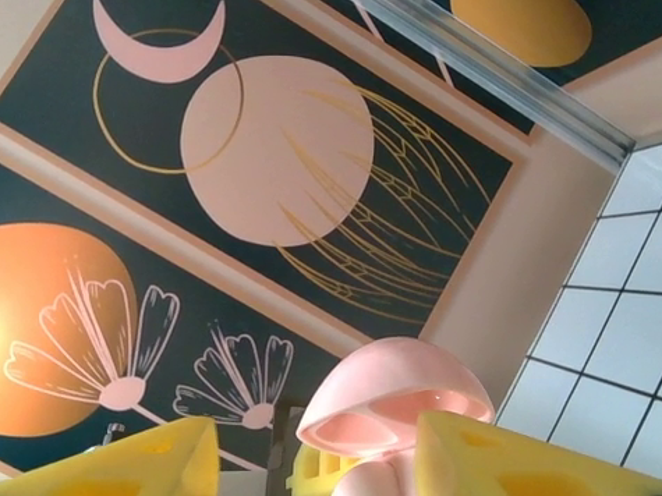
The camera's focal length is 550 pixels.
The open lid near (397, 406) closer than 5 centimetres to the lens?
no
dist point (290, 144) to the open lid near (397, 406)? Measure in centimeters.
63.2 centimetres
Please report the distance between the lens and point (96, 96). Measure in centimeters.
66.8 centimetres
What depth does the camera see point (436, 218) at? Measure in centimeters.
75.3 centimetres
